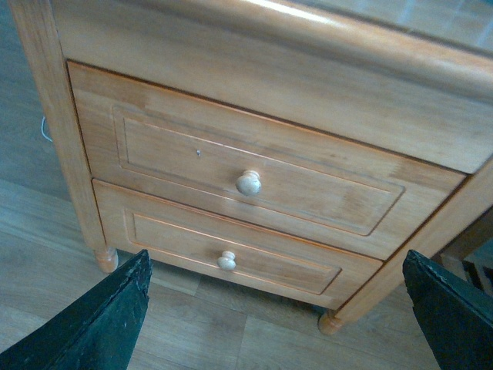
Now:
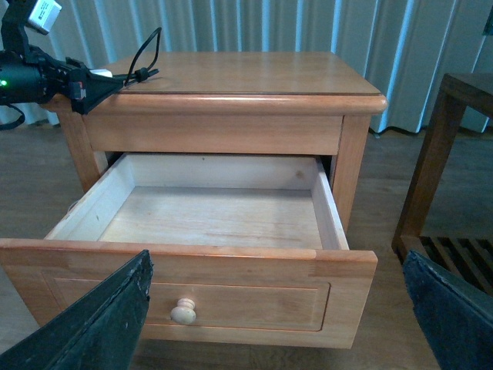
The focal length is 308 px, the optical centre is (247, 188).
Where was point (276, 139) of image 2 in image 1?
[388, 124]
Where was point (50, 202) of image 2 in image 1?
[25, 98]
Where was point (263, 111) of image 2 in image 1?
[396, 69]
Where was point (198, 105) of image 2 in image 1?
[276, 23]
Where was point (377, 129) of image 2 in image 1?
hidden
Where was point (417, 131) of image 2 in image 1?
hidden
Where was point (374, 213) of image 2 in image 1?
hidden
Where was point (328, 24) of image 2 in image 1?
out of view
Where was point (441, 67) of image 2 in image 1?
out of view
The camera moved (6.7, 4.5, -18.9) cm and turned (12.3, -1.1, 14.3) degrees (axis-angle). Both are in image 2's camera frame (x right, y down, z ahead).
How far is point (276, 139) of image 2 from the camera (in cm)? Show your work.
Same point in image 1: (388, 124)
Lens distortion: small
Corrected for the turn = (388, 124) rotated by (-12.3, 1.1, -14.3) degrees = (379, 158)
Disparity in x = 379 - 276 = 103 px
Pixels from centre = 379 - 247 = 132 px
Depth = (focal length * move right - pixels from centre * move ahead) / disparity = (308 * 6.7 - 132 * (-18.9)) / 103 = (2063.6 - (-2494.8)) / 103 = 4558.4 / 103 = 44.3 cm
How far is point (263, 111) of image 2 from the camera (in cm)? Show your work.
Same point in image 1: (396, 69)
Lens distortion: small
Corrected for the turn = (396, 69) rotated by (-12.3, 1.1, -14.3) degrees = (369, 108)
Disparity in x = 369 - 263 = 106 px
Pixels from centre = 369 - 247 = 122 px
Depth = (focal length * move right - pixels from centre * move ahead) / disparity = (308 * 6.7 - 122 * (-18.9)) / 106 = (2063.6 - (-2305.8)) / 106 = 4369.4 / 106 = 41.2 cm
